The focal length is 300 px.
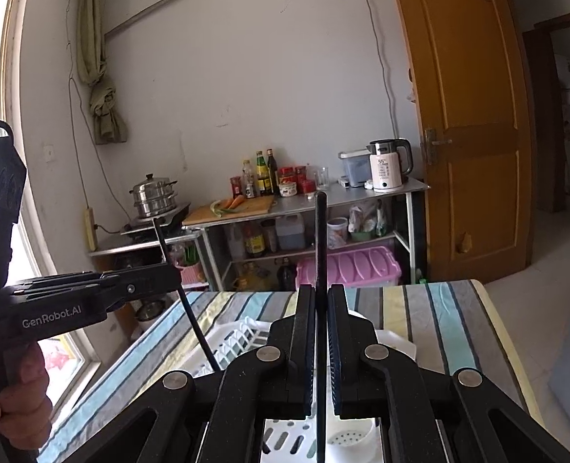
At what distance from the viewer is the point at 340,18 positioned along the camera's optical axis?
4.744ft

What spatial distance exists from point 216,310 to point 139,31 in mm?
1884

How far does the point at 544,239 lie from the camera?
1.812 meters

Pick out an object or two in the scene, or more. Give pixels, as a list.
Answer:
- white perforated cup (352, 437)

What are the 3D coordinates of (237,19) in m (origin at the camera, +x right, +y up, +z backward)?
(-0.328, 1.272, -1.480)

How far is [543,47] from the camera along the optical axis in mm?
1690

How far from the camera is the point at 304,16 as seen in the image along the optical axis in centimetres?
145.6

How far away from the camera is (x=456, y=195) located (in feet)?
4.602

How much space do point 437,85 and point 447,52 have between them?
199 mm

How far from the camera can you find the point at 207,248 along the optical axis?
4.756 ft

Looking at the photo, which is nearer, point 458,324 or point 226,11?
point 458,324

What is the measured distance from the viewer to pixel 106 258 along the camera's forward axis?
1.562m

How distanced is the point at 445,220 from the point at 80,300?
1.647 metres

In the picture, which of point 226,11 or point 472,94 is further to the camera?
point 226,11

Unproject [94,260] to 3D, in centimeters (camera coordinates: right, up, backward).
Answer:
(-110.7, -17.4, -148.4)

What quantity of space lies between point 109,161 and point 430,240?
204.0 centimetres

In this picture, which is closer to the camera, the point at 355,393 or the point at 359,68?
the point at 355,393

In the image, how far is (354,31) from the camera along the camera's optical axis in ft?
4.817
